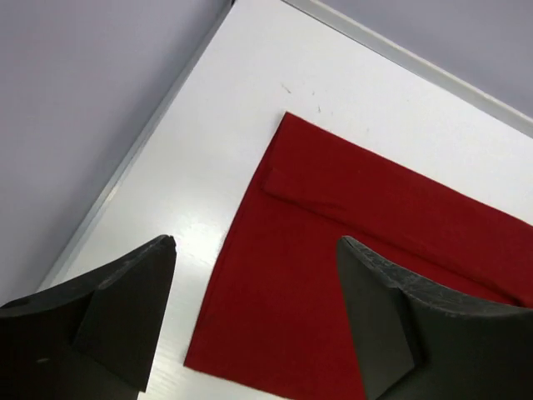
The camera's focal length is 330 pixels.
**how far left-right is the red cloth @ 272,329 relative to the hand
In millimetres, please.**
Right by 11 mm

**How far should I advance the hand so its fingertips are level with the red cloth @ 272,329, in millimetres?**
48 mm

